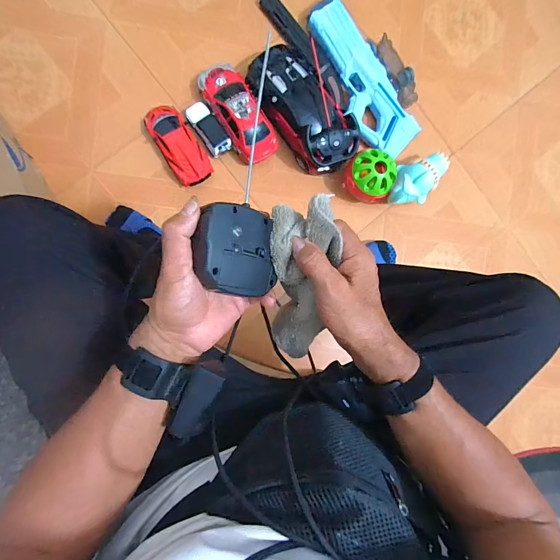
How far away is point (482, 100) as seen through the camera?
885 millimetres

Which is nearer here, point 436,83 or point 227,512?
point 227,512

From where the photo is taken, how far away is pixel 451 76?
34.49 inches

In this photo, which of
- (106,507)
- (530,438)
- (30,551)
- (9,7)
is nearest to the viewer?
(30,551)

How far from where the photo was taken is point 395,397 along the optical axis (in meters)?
0.305

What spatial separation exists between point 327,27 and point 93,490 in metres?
0.968

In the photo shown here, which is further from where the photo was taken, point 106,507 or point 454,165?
point 454,165

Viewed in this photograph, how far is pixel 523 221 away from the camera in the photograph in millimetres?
903

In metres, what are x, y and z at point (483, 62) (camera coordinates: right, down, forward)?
(0.531, -0.568, 0.895)

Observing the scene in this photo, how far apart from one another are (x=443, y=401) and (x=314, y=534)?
161 mm

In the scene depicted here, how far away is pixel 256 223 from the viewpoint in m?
0.315

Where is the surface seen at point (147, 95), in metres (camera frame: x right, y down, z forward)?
(-0.309, -0.430, 0.789)

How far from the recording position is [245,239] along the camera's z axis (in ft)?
0.993

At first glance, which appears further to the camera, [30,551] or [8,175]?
[8,175]

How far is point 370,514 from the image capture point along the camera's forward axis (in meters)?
0.260

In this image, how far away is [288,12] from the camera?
2.687 ft

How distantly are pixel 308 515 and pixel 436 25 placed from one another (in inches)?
43.75

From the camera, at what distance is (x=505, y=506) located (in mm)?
284

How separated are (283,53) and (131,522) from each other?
2.888ft

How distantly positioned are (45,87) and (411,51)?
0.879m

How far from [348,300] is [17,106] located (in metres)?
0.859

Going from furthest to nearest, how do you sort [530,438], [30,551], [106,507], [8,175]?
[530,438]
[8,175]
[106,507]
[30,551]

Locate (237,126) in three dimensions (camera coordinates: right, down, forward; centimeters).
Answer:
(-9.5, -33.6, 74.2)
